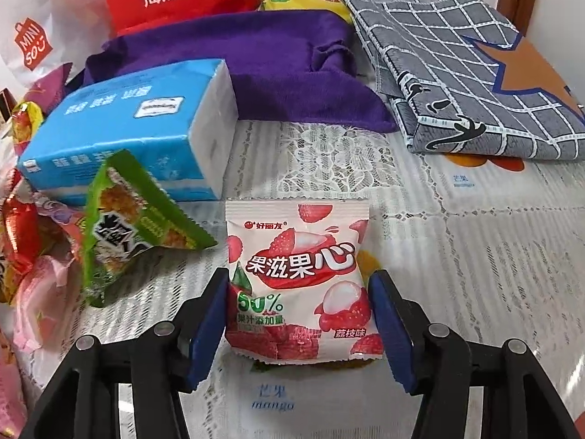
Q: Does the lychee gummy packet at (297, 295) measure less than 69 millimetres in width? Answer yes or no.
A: yes
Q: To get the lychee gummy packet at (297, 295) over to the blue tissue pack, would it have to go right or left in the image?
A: left
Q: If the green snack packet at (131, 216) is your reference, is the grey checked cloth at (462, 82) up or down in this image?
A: up
